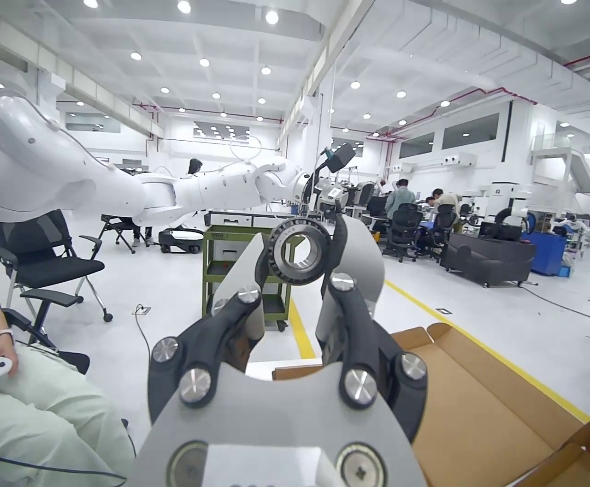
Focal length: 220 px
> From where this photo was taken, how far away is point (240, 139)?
654.2 centimetres
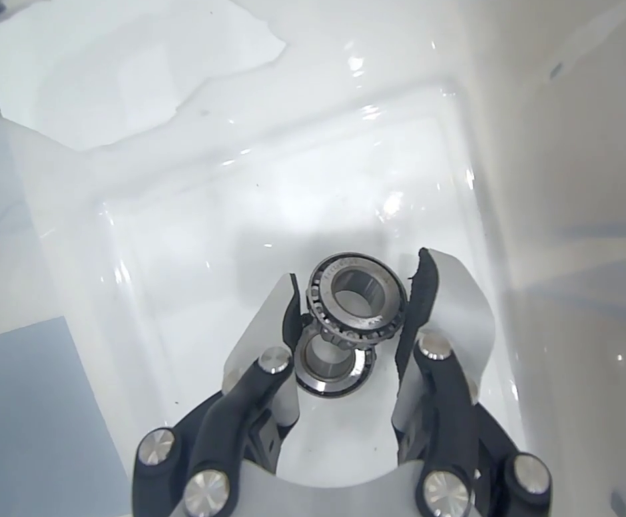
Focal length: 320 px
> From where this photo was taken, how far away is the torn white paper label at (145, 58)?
15.0 centimetres
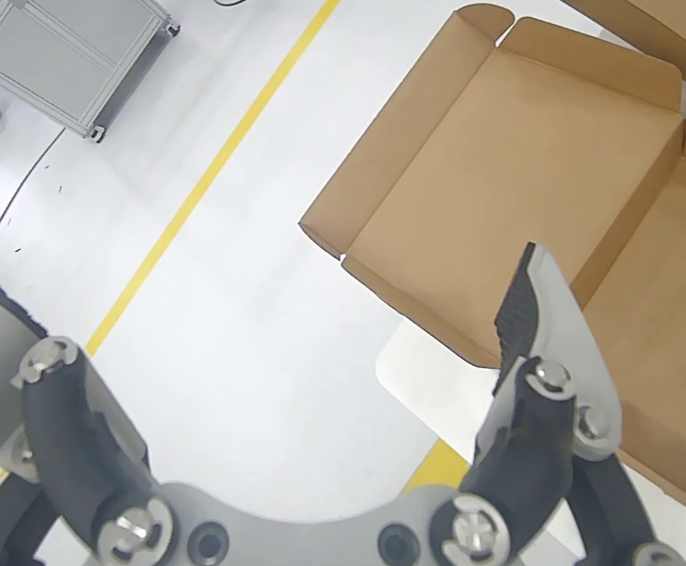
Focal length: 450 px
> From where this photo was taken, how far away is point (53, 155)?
286.3 centimetres
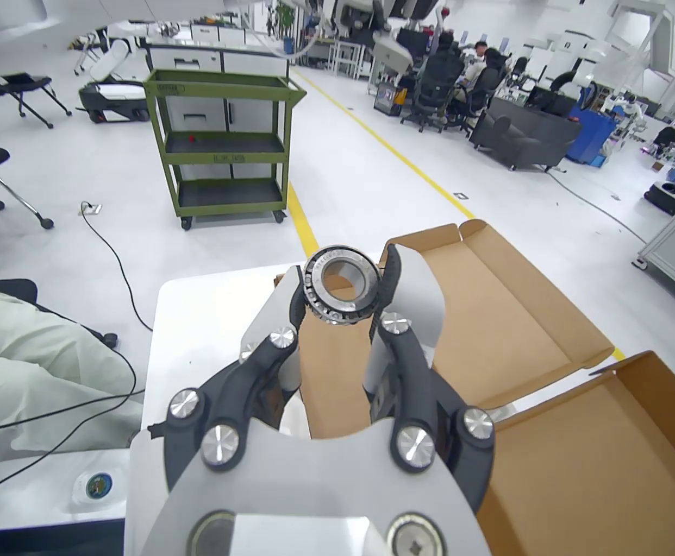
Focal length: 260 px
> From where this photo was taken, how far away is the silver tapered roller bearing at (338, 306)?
11.2 centimetres
